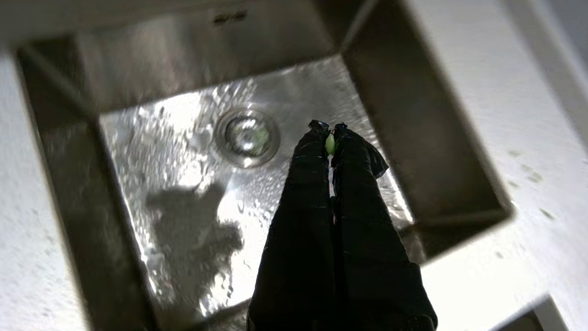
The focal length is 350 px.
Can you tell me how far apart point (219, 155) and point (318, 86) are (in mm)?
226

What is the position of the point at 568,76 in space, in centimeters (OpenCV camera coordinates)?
(38.7, -12.6, 48.5)

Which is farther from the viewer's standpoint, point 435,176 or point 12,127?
point 435,176

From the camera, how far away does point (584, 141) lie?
49.1 cm

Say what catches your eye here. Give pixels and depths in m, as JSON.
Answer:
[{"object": "wet sink", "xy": [250, 172], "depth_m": 0.610}]

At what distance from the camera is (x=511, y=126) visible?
500 millimetres

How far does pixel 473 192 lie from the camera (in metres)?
0.483

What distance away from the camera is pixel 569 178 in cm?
49.7

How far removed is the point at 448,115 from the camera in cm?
48.4

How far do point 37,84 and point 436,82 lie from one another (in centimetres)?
51.0

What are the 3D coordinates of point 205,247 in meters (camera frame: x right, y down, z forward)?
(-0.142, 0.131, 0.555)

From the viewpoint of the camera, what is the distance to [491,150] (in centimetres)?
48.0

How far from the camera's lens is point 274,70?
2.096 ft

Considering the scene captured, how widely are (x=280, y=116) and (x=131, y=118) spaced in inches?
10.15

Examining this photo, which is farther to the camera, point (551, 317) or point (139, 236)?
point (139, 236)

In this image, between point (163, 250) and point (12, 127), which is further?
point (163, 250)

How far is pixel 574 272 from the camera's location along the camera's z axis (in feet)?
1.495

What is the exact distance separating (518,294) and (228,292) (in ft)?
1.311
